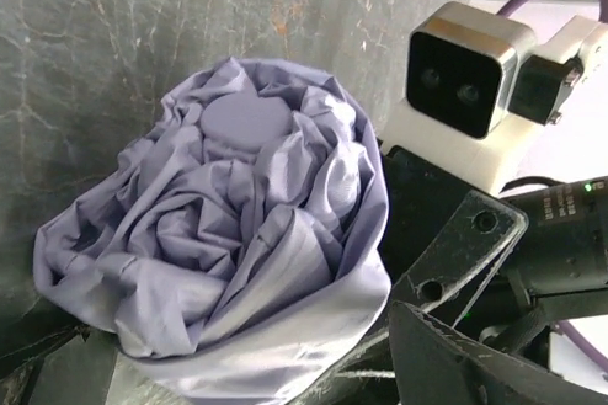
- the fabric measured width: 7.9 centimeters
